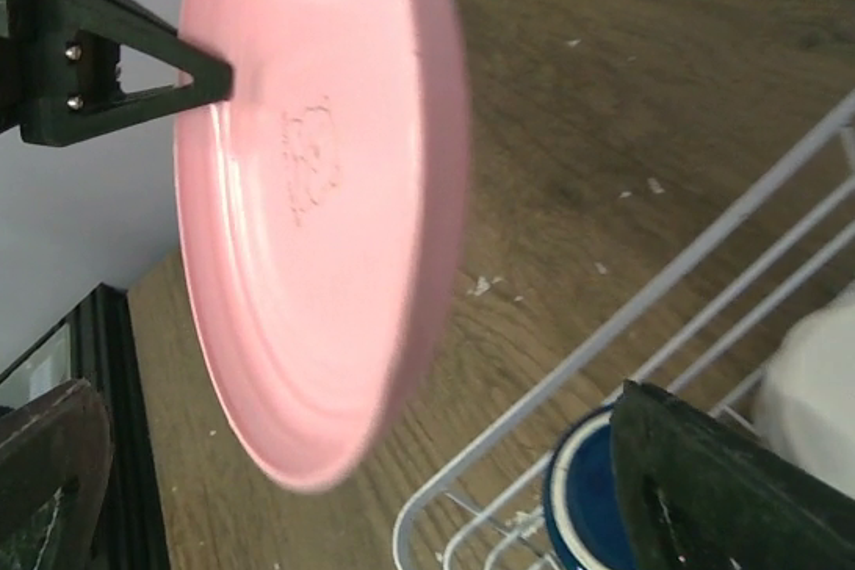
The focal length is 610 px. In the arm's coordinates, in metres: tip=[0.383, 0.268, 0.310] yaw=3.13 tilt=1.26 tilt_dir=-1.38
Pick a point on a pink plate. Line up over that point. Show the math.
Pink plate: pixel (320, 182)
Going straight down, the gripper lands: below the picture
Offset right in the picture ≈ -0.037 m
Offset up in the picture ≈ 0.101 m
Picture right, in the arm's axes = (cos(yaw), sin(yaw)) = (cos(3.13), sin(3.13)) = (-1.000, 0.012)
Picture up, in the arm's axes = (-sin(yaw), cos(yaw)) = (-0.012, -1.000)
Move = offset right × picture right + offset up × picture up = -0.037 × (-1.000, 0.012) + 0.101 × (-0.012, -1.000) = (0.036, -0.101) m
New position = tip + move = (0.383, 0.268) + (0.036, -0.101) = (0.419, 0.167) m
Distance to move = √(0.036² + (-0.101)²) = 0.107 m
Lined up before moving (within 0.02 m)? 0.107 ≥ 0.02, so no
